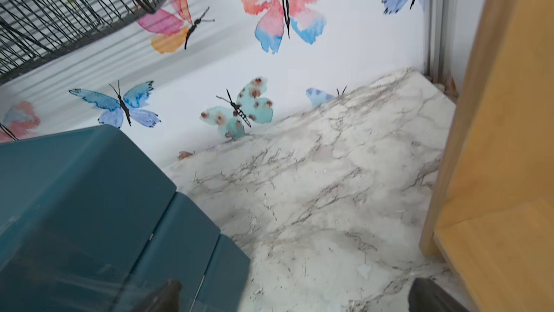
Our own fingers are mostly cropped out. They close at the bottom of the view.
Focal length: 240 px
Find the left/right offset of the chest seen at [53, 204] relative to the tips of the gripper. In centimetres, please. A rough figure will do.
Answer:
13 to the left
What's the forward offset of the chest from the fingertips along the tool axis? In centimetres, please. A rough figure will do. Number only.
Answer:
5
